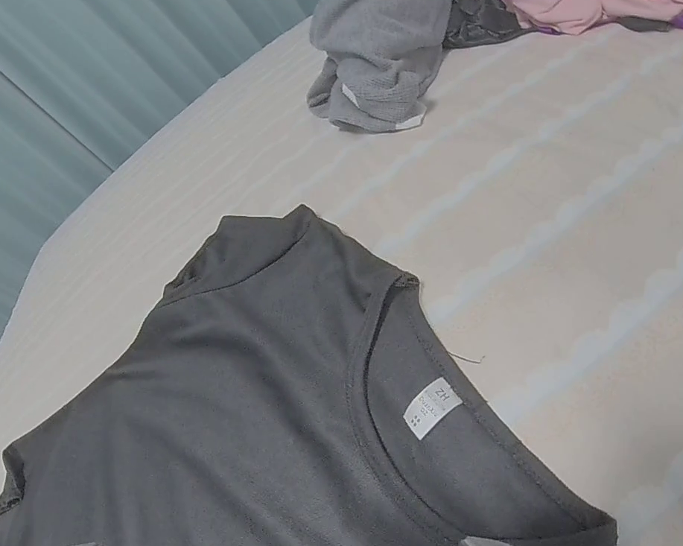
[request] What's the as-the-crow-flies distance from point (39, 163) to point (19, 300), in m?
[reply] Somewhere around 0.708 m.
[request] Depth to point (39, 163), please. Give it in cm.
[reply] I'd say 131.5 cm.
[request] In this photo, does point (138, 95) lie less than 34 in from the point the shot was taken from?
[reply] no
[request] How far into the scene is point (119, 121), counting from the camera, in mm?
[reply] It's roughly 1359 mm from the lens.
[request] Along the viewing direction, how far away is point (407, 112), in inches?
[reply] Approximately 15.1 in.
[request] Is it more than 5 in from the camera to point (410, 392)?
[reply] yes
